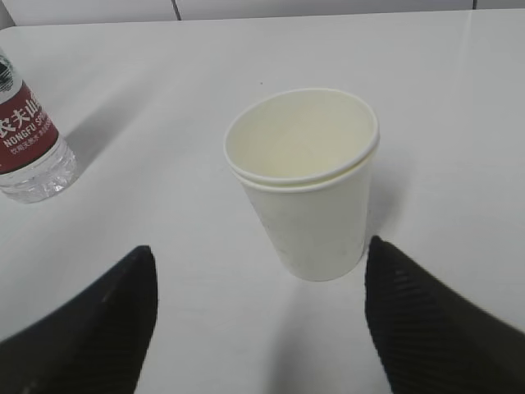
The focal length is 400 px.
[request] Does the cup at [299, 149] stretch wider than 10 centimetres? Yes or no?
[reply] no
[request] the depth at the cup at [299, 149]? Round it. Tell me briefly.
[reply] I'd estimate 22 centimetres.
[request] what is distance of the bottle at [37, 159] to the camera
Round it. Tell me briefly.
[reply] I'd say 32 centimetres.
